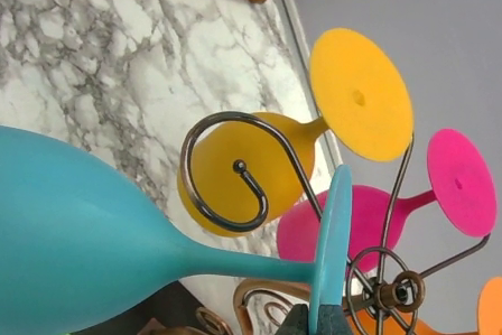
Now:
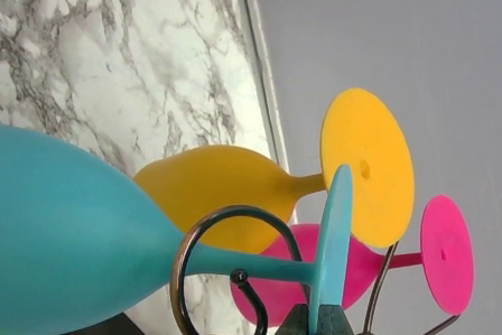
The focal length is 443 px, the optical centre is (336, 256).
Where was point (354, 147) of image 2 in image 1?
[344, 78]
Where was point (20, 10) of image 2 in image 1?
[99, 52]
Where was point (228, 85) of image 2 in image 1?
[277, 94]
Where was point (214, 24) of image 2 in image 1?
[261, 42]
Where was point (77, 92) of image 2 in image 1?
[147, 113]
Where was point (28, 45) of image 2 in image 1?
[106, 79]
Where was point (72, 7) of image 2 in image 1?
[138, 44]
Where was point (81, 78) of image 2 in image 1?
[149, 101]
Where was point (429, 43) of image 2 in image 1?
[460, 17]
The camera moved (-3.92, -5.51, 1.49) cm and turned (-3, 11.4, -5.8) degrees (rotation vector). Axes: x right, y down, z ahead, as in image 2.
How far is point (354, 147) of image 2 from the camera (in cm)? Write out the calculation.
Same point in image 1: (344, 78)
Lens distortion: small
Corrected for the turn = (344, 78) rotated by (3, -11.4, 5.8) degrees = (274, 45)
Disparity in y = 45 − 147 = -102 px
Pixels from centre = 45 − 256 = -211 px
Depth = (focal length × move down − pixels from centre × move ahead) / disparity = (443 × (-5.51) − (-211) × 1.49) / (-102) = (-2440.93 − (-314.39)) / (-102) = -2126.54 / (-102) = 20.8 cm
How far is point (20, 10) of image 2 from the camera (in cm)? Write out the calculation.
Same point in image 1: (99, 52)
Lens distortion: small
Corrected for the turn = (99, 52) rotated by (3, -11.4, 5.8) degrees = (-11, -40)
Disparity in y = -40 − 10 = -50 px
Pixels from centre = -40 − 256 = -296 px
Depth = (focal length × move down − pixels from centre × move ahead) / disparity = (443 × (-5.51) − (-296) × 1.49) / (-50) = (-2440.93 − (-441.04)) / (-50) = -1999.89 / (-50) = 40.0 cm
